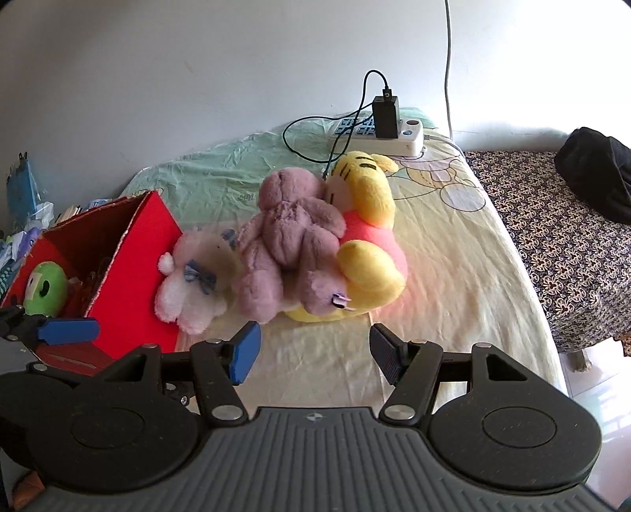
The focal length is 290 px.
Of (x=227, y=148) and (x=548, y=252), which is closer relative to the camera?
(x=548, y=252)

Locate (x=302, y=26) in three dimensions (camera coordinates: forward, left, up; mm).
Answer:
(455, 28, 457)

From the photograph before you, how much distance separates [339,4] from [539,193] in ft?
1.900

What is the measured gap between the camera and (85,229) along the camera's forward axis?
0.337 metres

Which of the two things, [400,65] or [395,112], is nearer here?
[395,112]

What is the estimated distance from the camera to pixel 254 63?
515 millimetres

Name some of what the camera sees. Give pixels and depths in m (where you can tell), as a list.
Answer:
- red cardboard box (134,275): 0.252 m
- white power strip (409,141): 0.431 m
- pale yellow bedsheet (453,283): 0.284 m
- blue bow (206,279): 0.305 m
- black cable (315,149)
- mauve plush bear (288,232): 0.243 m

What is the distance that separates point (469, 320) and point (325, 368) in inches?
5.71

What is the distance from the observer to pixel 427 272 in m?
0.301

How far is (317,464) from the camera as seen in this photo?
4.2 centimetres

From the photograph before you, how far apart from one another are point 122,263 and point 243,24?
52.0 cm

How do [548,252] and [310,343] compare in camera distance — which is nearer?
[310,343]

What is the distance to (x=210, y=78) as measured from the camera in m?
0.532

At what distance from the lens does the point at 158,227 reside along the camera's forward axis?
300 mm

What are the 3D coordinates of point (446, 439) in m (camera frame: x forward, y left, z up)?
(0.046, -0.026, -0.036)

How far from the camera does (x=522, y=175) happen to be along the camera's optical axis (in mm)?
551

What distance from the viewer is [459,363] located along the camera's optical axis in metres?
0.080

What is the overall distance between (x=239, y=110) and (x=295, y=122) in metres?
0.131
